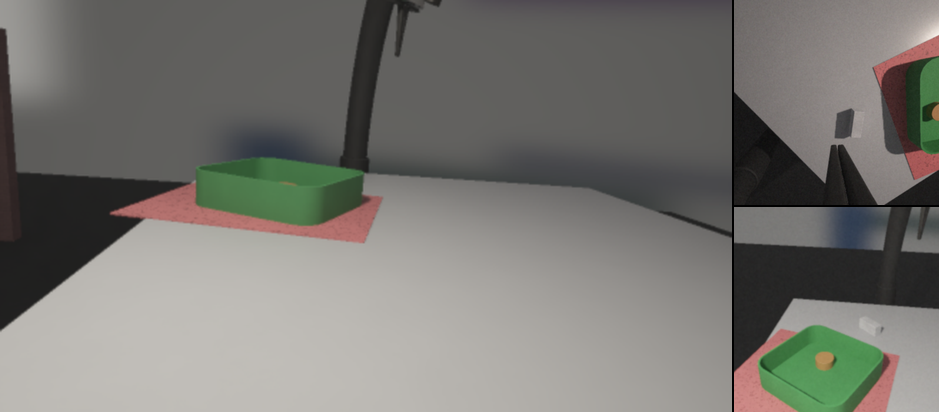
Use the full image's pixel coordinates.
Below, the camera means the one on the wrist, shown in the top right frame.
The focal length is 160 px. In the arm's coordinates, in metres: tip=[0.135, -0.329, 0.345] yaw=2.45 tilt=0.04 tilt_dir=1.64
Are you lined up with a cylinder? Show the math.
Cylinder: at (937, 111)
Going straight down, the gripper lands at: (824, 94)
Gap right in the picture ~ 0.299 m
Gap up in the picture ~ -0.049 m
Picture right, in the arm's axes = (cos(yaw), sin(yaw)) = (cos(2.45), sin(2.45)) = (-0.770, 0.638)
Picture up, in the arm's axes = (-sin(yaw), cos(yaw)) = (-0.638, -0.770)
Move = gap right * picture right + gap up * picture up = 0.299 * (-0.770, 0.638) + (-0.049) * (-0.638, -0.770) = (-0.199, 0.228) m
Goal = tip + move = (0.135, -0.329) + (-0.199, 0.228) = (-0.064, -0.101) m
Length of the move = sqrt((-0.199)**2 + 0.228**2) = 0.303 m
Lined up (within 0.02 m)? 0.303 >= 0.02, so no
